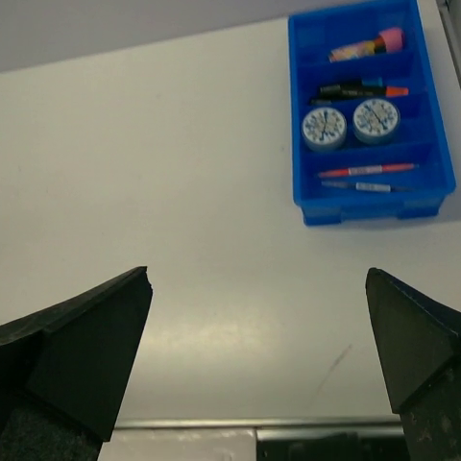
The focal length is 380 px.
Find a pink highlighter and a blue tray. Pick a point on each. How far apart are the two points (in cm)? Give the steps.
Pink highlighter: pixel (390, 40), depth ≈ 59.9 cm
Blue tray: pixel (322, 31), depth ≈ 62.5 cm
Difference in the image plane ≈ 11.0 cm
Depth difference = 62.5 − 59.9 = 2.6 cm
Straight-line distance = √(difference in the image plane² + depth difference²) = √(11.0² + 2.6²) = 11.3 cm
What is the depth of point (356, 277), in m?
0.521
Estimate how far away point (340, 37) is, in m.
0.637
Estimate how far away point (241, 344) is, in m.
0.518
